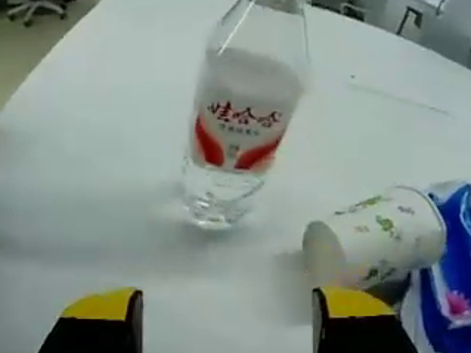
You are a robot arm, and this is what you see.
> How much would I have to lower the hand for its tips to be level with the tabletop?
6.4 cm
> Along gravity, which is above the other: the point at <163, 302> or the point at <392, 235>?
the point at <392, 235>
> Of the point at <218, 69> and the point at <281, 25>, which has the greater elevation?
the point at <281, 25>
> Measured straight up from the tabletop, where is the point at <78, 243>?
0.0 cm
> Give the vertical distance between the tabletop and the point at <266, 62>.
12.8 cm
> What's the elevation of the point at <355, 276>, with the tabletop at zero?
4.3 cm
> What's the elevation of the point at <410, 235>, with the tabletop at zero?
6.0 cm
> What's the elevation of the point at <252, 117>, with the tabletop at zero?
10.1 cm
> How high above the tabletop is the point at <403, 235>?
6.0 cm
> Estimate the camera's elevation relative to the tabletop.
18.2 cm
